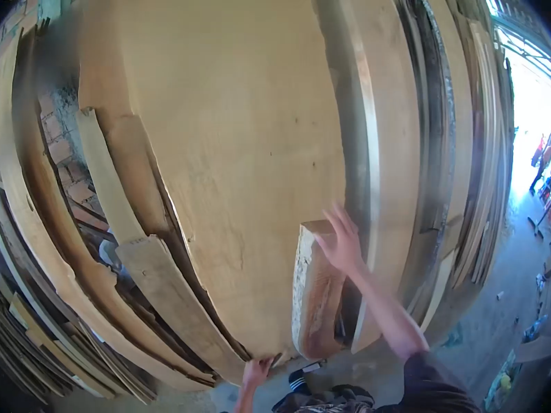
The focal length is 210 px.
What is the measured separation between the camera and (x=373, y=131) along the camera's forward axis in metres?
0.526

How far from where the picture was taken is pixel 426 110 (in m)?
0.614

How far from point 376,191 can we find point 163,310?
822 millimetres

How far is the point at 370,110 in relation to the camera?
50.1 cm

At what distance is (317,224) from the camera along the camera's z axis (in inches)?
24.11

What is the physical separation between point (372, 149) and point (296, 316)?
2.212ft

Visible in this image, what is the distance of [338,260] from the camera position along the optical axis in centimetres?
47.2

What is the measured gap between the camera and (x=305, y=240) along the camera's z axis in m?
0.599

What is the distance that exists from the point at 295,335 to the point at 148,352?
738mm

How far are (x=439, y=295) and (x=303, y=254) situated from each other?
1109mm

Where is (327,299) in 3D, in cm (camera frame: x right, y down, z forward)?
(20.1, 35.5, 74.6)

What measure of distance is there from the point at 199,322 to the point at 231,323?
13.0 centimetres

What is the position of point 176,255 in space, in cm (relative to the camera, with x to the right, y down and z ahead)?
(-32.7, 16.2, 63.3)

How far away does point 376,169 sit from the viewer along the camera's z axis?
22.68 inches

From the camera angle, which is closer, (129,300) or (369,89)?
(369,89)

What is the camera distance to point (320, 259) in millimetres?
616

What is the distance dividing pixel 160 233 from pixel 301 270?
0.453 meters

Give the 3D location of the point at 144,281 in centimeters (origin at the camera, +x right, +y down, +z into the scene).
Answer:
(-41.9, 23.9, 55.4)

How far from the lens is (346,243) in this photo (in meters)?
0.458
